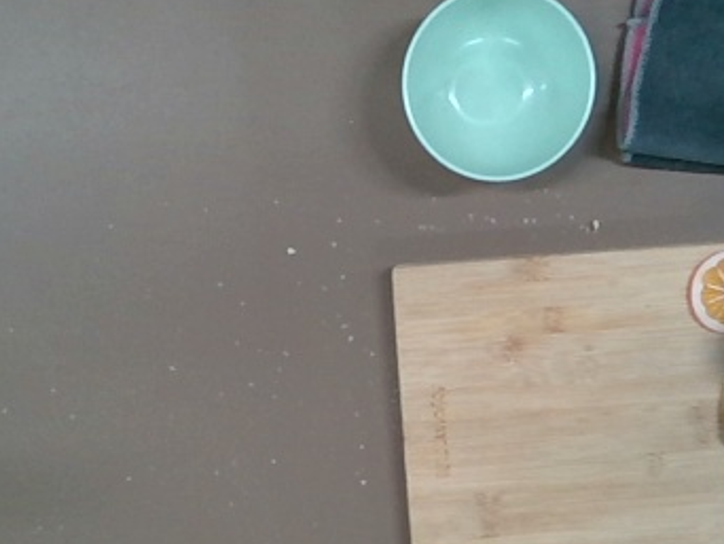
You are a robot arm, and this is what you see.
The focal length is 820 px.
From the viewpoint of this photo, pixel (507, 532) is 23 in away.
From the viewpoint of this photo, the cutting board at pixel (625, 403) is 23 in away.
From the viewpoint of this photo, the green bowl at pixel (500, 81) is 22 in away.
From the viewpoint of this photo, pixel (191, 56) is 22 in away.
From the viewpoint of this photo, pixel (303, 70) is 22 in away.
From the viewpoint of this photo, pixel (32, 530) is 24 in away.
